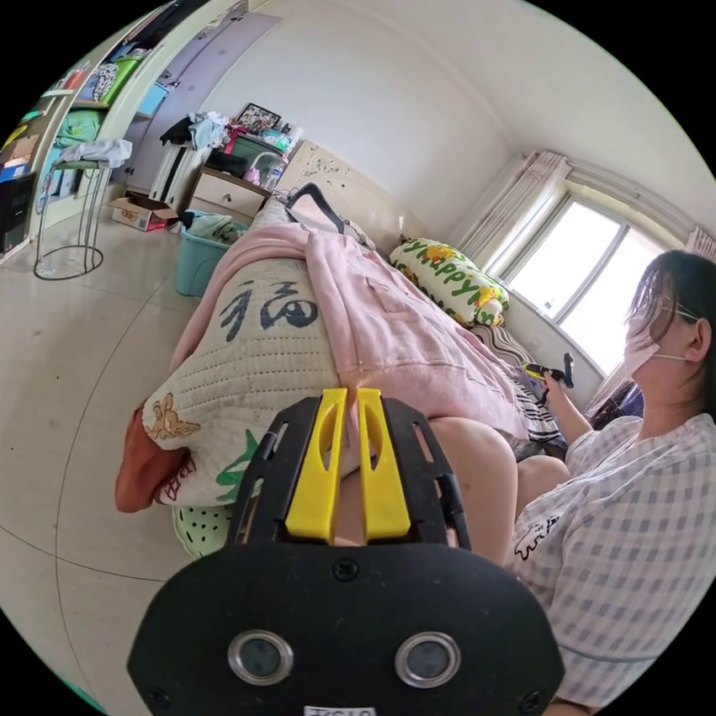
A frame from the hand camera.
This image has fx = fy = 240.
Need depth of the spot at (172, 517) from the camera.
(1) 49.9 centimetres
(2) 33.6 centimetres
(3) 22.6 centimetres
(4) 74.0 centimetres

(2)

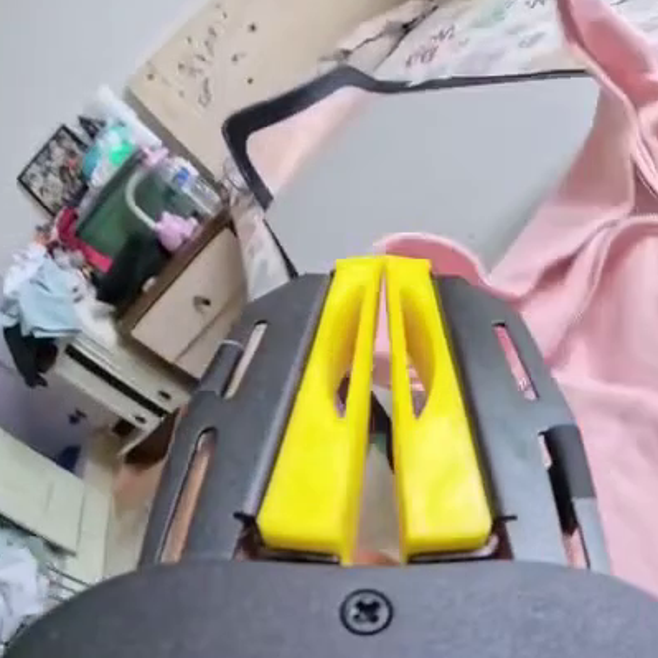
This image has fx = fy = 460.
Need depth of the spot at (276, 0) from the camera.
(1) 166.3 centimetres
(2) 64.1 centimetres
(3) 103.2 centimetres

(1)

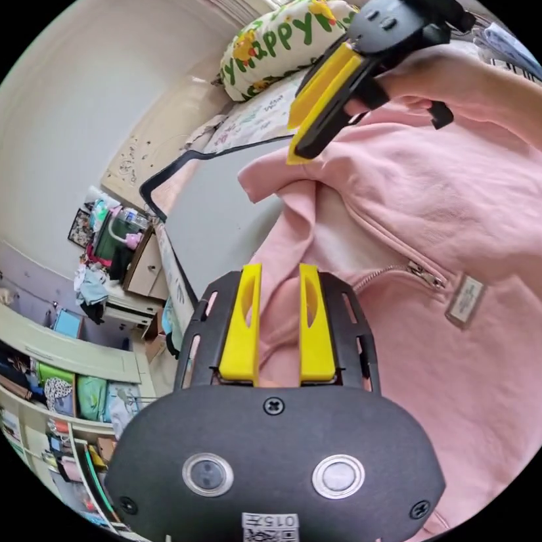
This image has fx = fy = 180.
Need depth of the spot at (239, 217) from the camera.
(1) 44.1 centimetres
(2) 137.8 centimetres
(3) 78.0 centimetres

(1)

